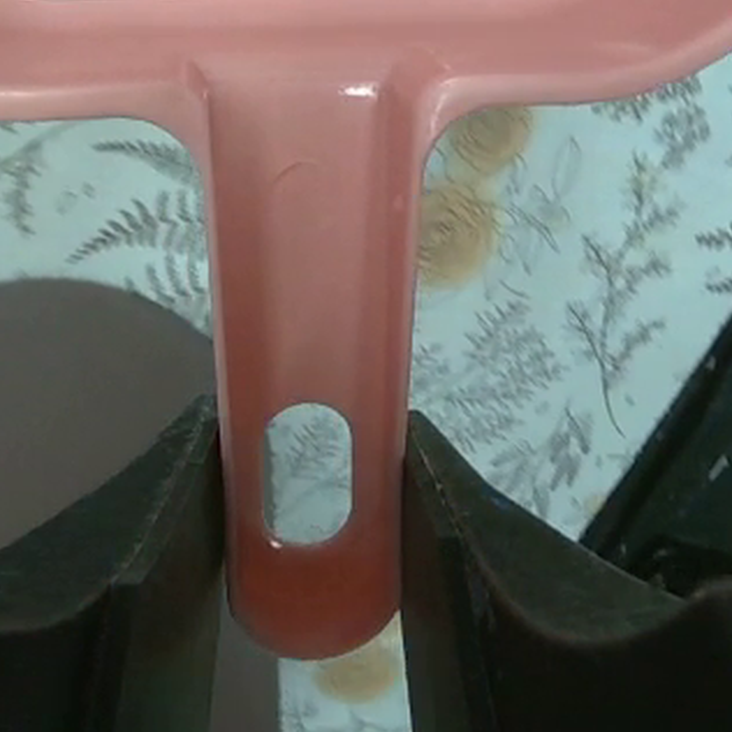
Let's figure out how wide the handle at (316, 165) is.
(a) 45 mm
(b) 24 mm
(b) 24 mm
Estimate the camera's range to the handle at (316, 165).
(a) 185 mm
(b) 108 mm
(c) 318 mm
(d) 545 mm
(b) 108 mm
